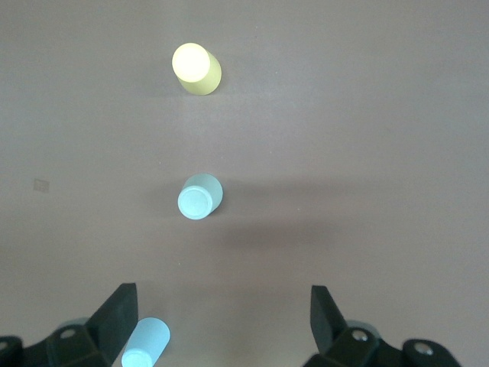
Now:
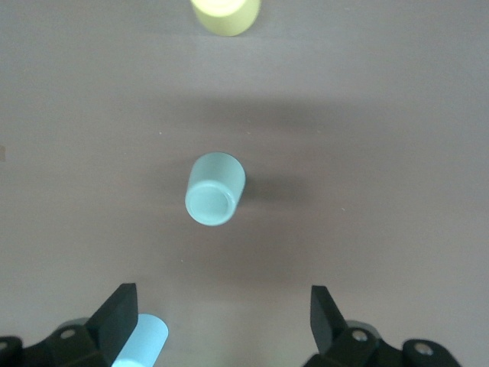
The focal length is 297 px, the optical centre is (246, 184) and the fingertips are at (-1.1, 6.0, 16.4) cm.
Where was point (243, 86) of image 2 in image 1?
[215, 126]
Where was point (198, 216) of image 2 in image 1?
[186, 212]
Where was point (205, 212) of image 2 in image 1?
[191, 208]
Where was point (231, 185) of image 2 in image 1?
[210, 190]
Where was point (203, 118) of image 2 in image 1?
[190, 151]
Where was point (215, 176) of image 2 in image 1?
[198, 183]
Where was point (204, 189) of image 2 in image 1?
[190, 191]
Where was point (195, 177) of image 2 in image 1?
[184, 187]
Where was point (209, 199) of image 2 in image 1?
[194, 198]
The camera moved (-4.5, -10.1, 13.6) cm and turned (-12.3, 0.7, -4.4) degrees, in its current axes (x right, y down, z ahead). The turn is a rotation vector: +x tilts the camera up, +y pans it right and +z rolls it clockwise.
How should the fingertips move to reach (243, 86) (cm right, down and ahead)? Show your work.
Match in image 1: (215, 126)
Lens distortion: small
Corrected for the turn = (215, 126) rotated by (12.3, -0.7, 4.4) degrees = (216, 53)
Shift in y = 53 - 86 = -33 px
Pixels from centre = 53 - 184 = -131 px
Depth = (focal length · move down - pixels from centre · move ahead) / shift = (297 · (-10.1) - (-131) · 13.6) / (-33) = (-2999.7 - (-1781.6)) / (-33) = -1218.1 / (-33) = 36.9 cm
Right of the camera = (x - centre x) · depth / focal length = (243 - 246) · 36.9 / 297 = -0.4 cm
Down from the camera = (y - centre y) · depth / focal length = (86 - 184) · 36.9 / 297 = -12.2 cm
From the fingertips = (right, down, depth) - fingertips = (-0.4, -12.2, 36.9) - (-1.1, 6.0, 16.4) = (0.7, -18.2, 20.5) cm
Would closing now pinch that exact spot? no
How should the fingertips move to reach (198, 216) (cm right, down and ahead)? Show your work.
Match in image 1: (186, 212)
Lens distortion: small
Corrected for the turn = (186, 212) rotated by (12.3, -0.7, 4.4) degrees = (182, 143)
Shift in y = 143 - 216 = -73 px
Pixels from centre = 143 - 184 = -41 px
Depth = (focal length · move down - pixels from centre · move ahead) / shift = (297 · (-10.1) - (-41) · 13.6) / (-73) = (-2999.7 - (-557.6)) / (-73) = -2442.1 / (-73) = 33.5 cm
Right of the camera = (x - centre x) · depth / focal length = (198 - 246) · 33.5 / 297 = -5.4 cm
Down from the camera = (y - centre y) · depth / focal length = (216 - 184) · 33.5 / 297 = 3.6 cm
From the fingertips = (right, down, depth) - fingertips = (-5.4, 3.6, 33.5) - (-1.1, 6.0, 16.4) = (-4.3, -2.4, 17.1) cm
Would closing now pinch that exact spot? no
